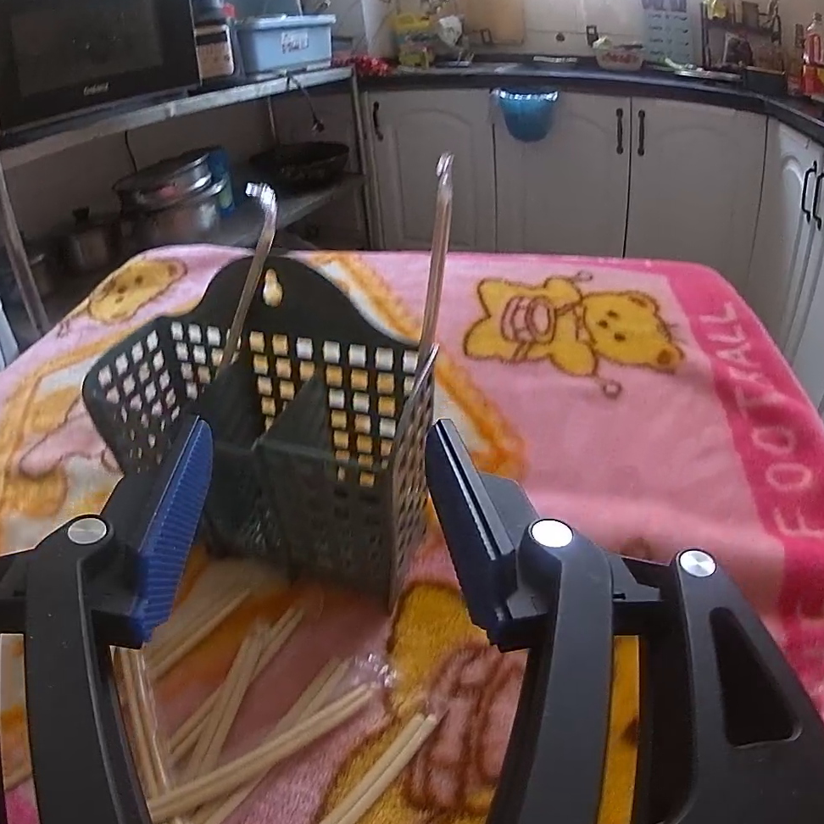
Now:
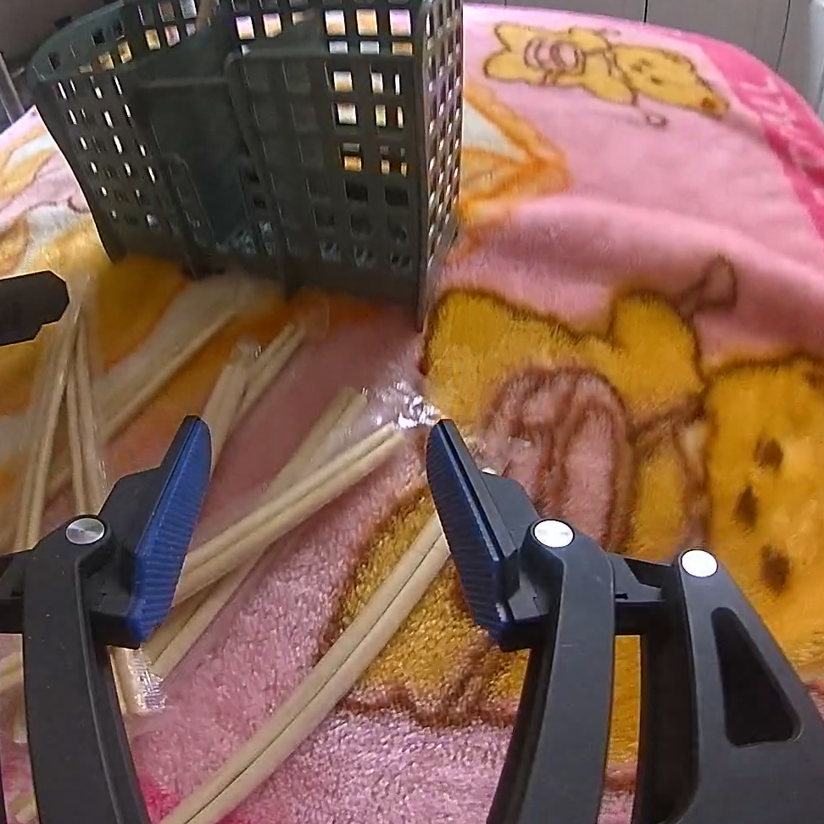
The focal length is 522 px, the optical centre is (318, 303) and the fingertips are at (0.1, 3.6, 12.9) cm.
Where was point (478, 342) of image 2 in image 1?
[433, 624]
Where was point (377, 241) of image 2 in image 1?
[359, 543]
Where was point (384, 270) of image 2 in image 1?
[364, 566]
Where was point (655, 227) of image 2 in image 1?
[589, 515]
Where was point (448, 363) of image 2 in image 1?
[409, 640]
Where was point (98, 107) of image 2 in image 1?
[137, 411]
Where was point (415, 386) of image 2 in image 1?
[383, 658]
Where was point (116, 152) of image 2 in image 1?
[151, 447]
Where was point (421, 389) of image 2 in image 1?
[388, 660]
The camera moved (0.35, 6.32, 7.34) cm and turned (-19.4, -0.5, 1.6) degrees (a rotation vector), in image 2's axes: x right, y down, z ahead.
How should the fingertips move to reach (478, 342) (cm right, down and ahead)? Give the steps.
Match in image 1: (433, 624)
Lens distortion: too large to triangulate
Depth by eye ≈ 19.1 cm
Right of the camera ≈ 6.1 cm
Down from the camera ≈ 1.5 cm
Offset = (right, down, depth) - fingertips = (6.1, 1.5, 19.1) - (0.1, 3.6, 12.9) = (6.0, -2.1, 6.2) cm
Between the fingers? no
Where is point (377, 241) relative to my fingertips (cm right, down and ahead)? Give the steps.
Match in image 1: (359, 543)
Lens distortion: too large to triangulate
Depth by eye ≈ 18.6 cm
Right of the camera = (x - centre x) · depth / focal length = (377 - 318) · 18.6 / 522 = 2.1 cm
Down from the camera = (y - centre y) · depth / focal length = (241 - 303) · 18.6 / 522 = -2.2 cm
Offset = (right, down, depth) - fingertips = (2.1, -2.2, 18.6) - (0.1, 3.6, 12.9) = (2.0, -5.8, 5.7) cm
Between the fingers? no
